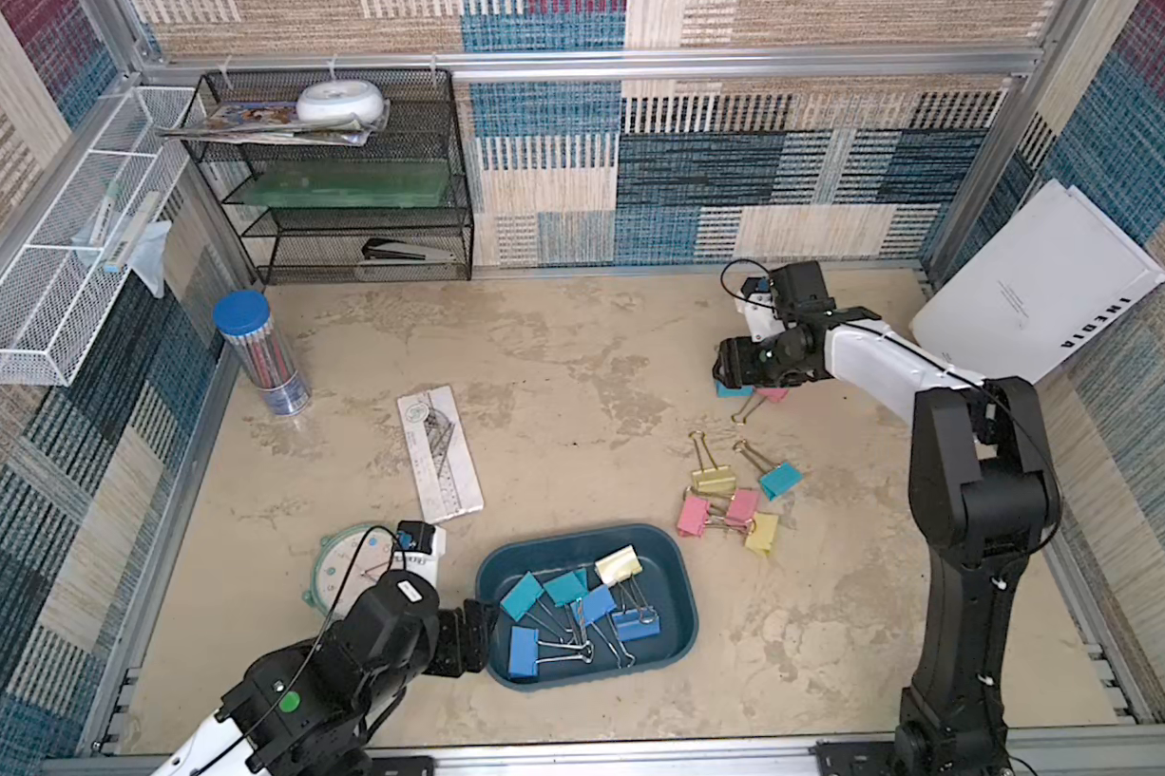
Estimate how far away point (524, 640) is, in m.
0.836
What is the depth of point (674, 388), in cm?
108.7
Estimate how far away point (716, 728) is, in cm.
79.3
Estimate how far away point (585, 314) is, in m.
1.174
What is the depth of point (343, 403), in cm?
106.8
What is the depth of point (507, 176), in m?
1.121
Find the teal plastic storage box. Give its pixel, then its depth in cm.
(566, 605), 85.5 cm
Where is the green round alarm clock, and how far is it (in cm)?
(346, 558), 89.2 cm
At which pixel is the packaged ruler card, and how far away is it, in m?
(448, 486), 0.972 m
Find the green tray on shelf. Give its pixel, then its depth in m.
(404, 181), 1.079 m
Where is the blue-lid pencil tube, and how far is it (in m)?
(245, 318), 0.915 m
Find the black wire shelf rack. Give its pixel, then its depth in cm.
(316, 171), 106.6 cm
